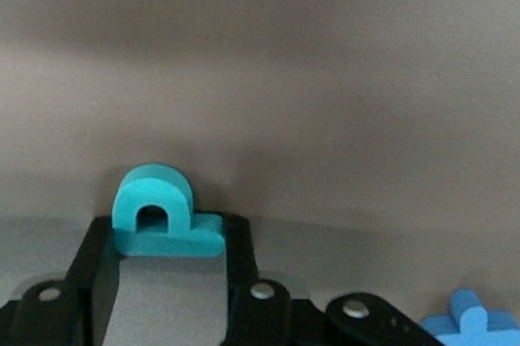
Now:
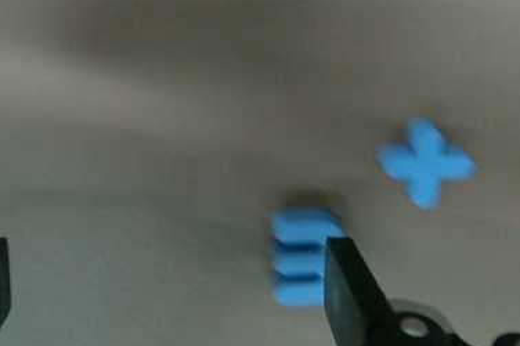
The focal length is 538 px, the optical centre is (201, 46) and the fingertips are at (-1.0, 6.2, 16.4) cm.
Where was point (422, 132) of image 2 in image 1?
[466, 308]
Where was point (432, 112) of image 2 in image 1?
[474, 282]
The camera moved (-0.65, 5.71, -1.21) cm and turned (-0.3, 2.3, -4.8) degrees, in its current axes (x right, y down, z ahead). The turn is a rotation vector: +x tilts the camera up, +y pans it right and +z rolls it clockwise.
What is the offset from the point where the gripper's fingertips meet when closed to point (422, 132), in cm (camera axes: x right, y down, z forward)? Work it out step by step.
Match in image 1: (466, 308)
Lens distortion: small
Corrected for the turn = (466, 308) rotated by (0.3, -2.3, 4.8) degrees = (417, 320)
Disparity in y = 320 − 132 = 188 px
Pixels from centre = 320 − 46 = 274 px
Depth = (focal length × move down − pixels from centre × move ahead) ÷ disparity = (538 × 5.71 − 274 × (-1.21)) ÷ 188 = (3071.98 − (-331.54)) ÷ 188 = 3403.52 ÷ 188 = 18.1 cm
Right of the camera = (x − centre x) × depth ÷ focal length = (422 − 201) × 18.1 ÷ 538 = 7.4 cm
Down from the camera = (y − centre y) × depth ÷ focal length = (132 − 46) × 18.1 ÷ 538 = 2.9 cm
Offset = (right, down, depth) − fingertips = (7.4, 2.9, 18.1) − (-1.0, 6.2, 16.4) = (8.4, -3.3, 1.7) cm
Between the fingers? no
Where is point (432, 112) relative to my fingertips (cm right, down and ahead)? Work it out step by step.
Match in image 1: (474, 282)
Lens distortion: small
Corrected for the turn = (474, 282) rotated by (0.3, -2.3, 4.8) degrees = (427, 295)
Disparity in y = 295 − 112 = 183 px
Pixels from centre = 295 − 46 = 249 px
Depth = (focal length × move down − pixels from centre × move ahead) ÷ disparity = (538 × 5.71 − 249 × (-1.21)) ÷ 183 = (3071.98 − (-301.29)) ÷ 183 = 3373.27 ÷ 183 = 18.4 cm
Right of the camera = (x − centre x) × depth ÷ focal length = (432 − 201) × 18.4 ÷ 538 = 7.9 cm
Down from the camera = (y − centre y) × depth ÷ focal length = (112 − 46) × 18.4 ÷ 538 = 2.3 cm
Offset = (right, down, depth) − fingertips = (7.9, 2.3, 18.4) − (-1.0, 6.2, 16.4) = (8.9, -3.9, 2.0) cm
Between the fingers? no
